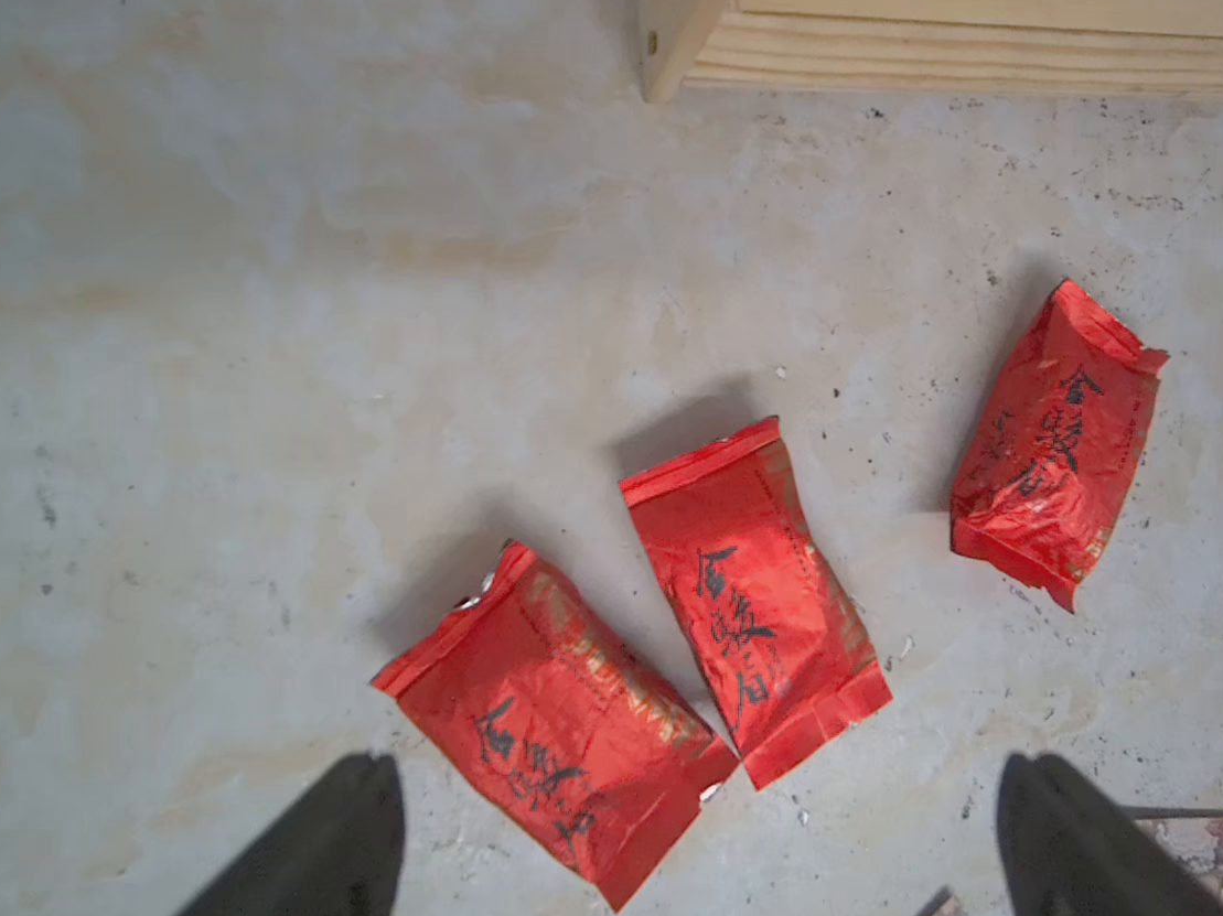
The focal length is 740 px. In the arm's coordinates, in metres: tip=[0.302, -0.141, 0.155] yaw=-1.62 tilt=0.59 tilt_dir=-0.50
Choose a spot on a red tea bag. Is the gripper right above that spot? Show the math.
Red tea bag: pixel (569, 733)
Going straight down, the gripper lands at: (557, 561)
Gap right in the image ≈ 0.002 m
Gap up in the image ≈ -0.043 m
Image right, in the arm's axes = (cos(yaw), sin(yaw)) = (cos(-1.62), sin(-1.62)) = (-0.049, -0.999)
Image up, in the arm's axes = (-sin(yaw), cos(yaw)) = (0.999, -0.049)
Move = gap right · image right + gap up · image up = 0.002 · (-0.049, -0.999) + (-0.043) · (0.999, -0.049) = (-0.043, 0.000) m
Target = tip + move = (0.302, -0.141) + (-0.043, 0.000) = (0.259, -0.141) m
Length of the move = √((-0.043)² + 0.000²) = 0.043 m
Lined up (within 0.02 m)? 0.043 ≥ 0.02, so no
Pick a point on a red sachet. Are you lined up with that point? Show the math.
Red sachet: pixel (768, 617)
Going straight down, the gripper lands at: (557, 561)
Gap right in the image ≈ 0.064 m
Gap up in the image ≈ -0.019 m
Image right, in the arm's axes = (cos(yaw), sin(yaw)) = (cos(-1.62), sin(-1.62)) = (-0.049, -0.999)
Image up, in the arm's axes = (-sin(yaw), cos(yaw)) = (0.999, -0.049)
Move = gap right · image right + gap up · image up = 0.064 · (-0.049, -0.999) + (-0.019) · (0.999, -0.049) = (-0.022, -0.063) m
Target = tip + move = (0.302, -0.141) + (-0.022, -0.063) = (0.280, -0.204) m
Length of the move = √((-0.022)² + (-0.063)²) = 0.067 m
Lined up (within 0.02 m)? 0.067 ≥ 0.02, so no
